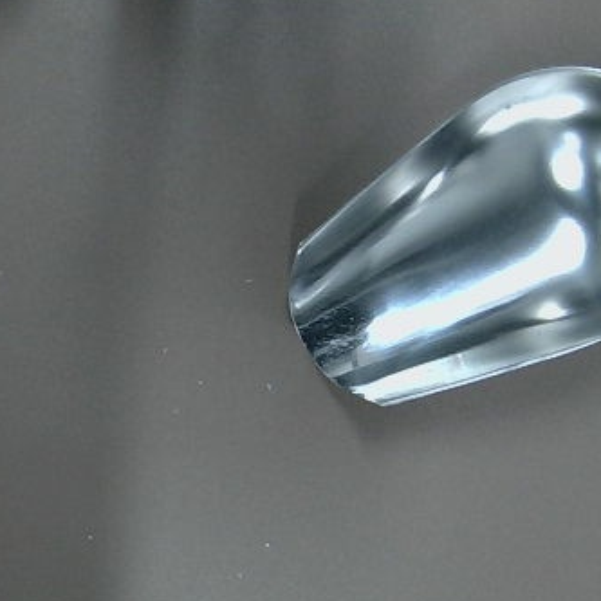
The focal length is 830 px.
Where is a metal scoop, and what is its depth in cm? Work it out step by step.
Pixel: (538, 224)
Opposite edges: (505, 85), (591, 342)
Apparent size = √((591 - 505)² + (342 - 85)²) = 271 px
Real size ≈ 9.6 cm
Depth = focal length × real size / apparent size = 830 × 9.6 / 271 = 29.4 cm
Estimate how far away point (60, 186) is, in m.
0.33
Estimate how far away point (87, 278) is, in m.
0.33
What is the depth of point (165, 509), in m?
0.33
